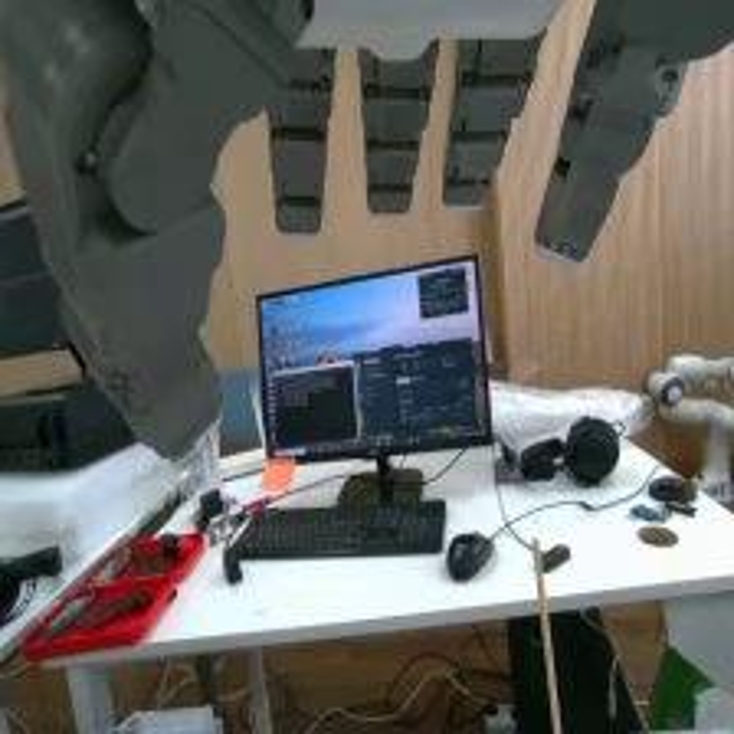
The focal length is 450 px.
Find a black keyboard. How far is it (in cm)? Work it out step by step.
Location: (394, 529)
Opposite edges: (239, 538), (442, 527)
Span in the image = sqrt((442 - 239)^2 + (538 - 527)^2) = 203 px
True span ≈ 43.2 cm
Distance = focal length * true span / span in the image = 450 * 43.2 / 203 = 95.8 cm
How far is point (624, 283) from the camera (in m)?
2.44
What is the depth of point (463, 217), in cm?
267.1
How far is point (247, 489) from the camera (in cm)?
125.2
